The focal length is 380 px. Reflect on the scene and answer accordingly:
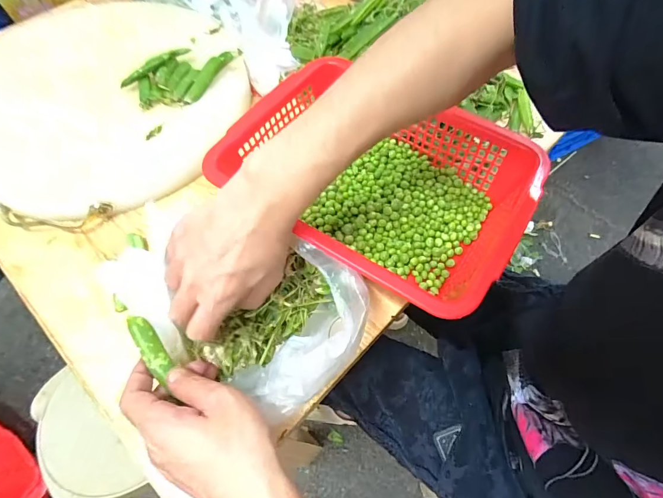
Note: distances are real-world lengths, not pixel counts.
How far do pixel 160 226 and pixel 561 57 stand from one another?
1.342 ft

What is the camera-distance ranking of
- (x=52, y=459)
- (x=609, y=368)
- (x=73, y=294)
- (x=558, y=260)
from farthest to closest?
(x=558, y=260)
(x=52, y=459)
(x=73, y=294)
(x=609, y=368)

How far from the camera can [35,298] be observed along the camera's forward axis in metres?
0.417

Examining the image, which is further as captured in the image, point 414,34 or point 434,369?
point 434,369

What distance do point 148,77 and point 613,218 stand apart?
1.426 m

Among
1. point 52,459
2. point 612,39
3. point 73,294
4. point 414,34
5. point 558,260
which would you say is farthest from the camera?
point 558,260

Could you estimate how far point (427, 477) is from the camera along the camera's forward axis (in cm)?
48.7

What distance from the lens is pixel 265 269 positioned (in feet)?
1.050

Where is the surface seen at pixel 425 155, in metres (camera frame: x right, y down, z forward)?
(0.116, -0.114, 0.450)

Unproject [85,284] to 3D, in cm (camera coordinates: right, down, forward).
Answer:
(-25.2, 3.7, 41.9)

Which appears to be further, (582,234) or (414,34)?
(582,234)

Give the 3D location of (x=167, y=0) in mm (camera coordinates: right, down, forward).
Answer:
(-256, -392, 627)

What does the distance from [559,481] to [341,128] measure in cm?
32.7

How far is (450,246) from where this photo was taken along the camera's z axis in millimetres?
403

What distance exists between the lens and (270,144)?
0.942ft

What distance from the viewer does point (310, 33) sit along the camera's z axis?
60.9 cm

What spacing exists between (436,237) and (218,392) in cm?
26.1

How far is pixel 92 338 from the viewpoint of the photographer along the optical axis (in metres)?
0.392

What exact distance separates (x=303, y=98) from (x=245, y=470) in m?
0.388

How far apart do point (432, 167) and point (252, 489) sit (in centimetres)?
36.5

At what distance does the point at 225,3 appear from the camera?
2.011 feet

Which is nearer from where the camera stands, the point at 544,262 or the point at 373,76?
the point at 373,76

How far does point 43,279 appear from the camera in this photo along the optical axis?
0.427 meters
